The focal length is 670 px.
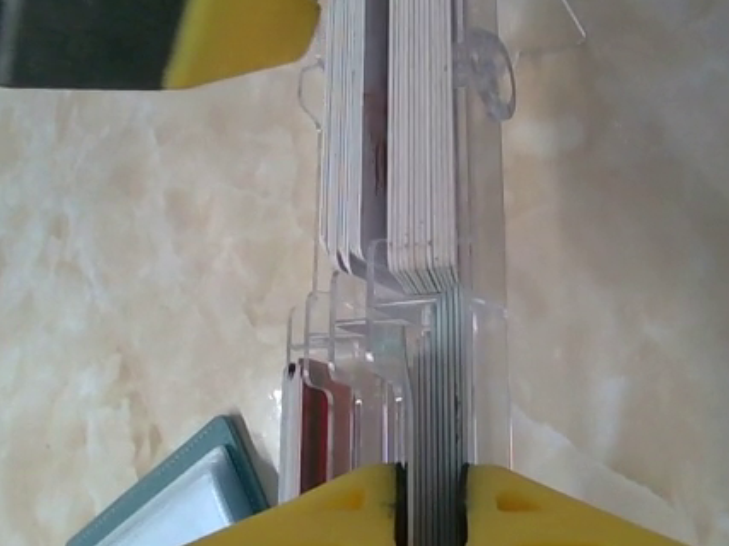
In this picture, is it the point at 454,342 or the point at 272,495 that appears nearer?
the point at 454,342

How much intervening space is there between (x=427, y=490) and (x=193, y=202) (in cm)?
24.2

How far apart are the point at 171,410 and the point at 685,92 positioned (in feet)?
0.76

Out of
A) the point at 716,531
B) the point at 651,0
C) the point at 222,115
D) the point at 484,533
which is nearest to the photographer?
the point at 484,533

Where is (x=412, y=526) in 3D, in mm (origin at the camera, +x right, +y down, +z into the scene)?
(6, 32, 87)

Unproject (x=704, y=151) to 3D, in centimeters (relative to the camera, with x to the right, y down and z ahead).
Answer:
(10.1, -3.6, 18.9)

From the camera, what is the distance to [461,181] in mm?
100

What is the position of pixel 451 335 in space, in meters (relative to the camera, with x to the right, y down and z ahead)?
(0.013, 0.009, 0.098)

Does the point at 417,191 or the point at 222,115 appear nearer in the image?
the point at 417,191

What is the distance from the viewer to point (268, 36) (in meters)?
0.16

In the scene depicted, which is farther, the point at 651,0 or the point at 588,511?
the point at 651,0

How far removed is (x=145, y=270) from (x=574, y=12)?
0.21 m

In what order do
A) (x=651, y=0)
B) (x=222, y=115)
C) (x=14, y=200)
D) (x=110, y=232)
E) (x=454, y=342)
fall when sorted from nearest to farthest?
1. (x=454, y=342)
2. (x=651, y=0)
3. (x=222, y=115)
4. (x=110, y=232)
5. (x=14, y=200)

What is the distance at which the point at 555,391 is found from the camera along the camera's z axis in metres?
0.20

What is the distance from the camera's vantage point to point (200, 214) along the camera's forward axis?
0.30 metres

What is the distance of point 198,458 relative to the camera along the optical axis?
267mm

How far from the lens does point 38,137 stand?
387mm

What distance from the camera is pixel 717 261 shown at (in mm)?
182

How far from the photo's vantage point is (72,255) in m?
0.35

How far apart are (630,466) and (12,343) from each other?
12.24 inches

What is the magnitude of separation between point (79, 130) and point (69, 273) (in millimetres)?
78

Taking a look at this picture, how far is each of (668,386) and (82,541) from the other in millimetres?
250

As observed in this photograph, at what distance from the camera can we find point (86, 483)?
1.026 feet
